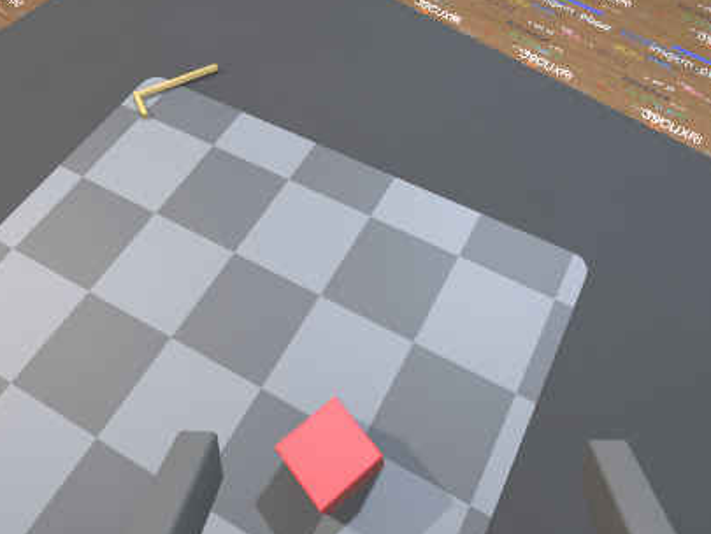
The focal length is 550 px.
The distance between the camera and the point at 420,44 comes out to 37.3 cm.
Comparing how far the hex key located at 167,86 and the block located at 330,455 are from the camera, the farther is the hex key.
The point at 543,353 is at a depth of 27.1 cm.
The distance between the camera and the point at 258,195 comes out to 32.3 cm.
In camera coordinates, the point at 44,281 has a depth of 30.6 cm.
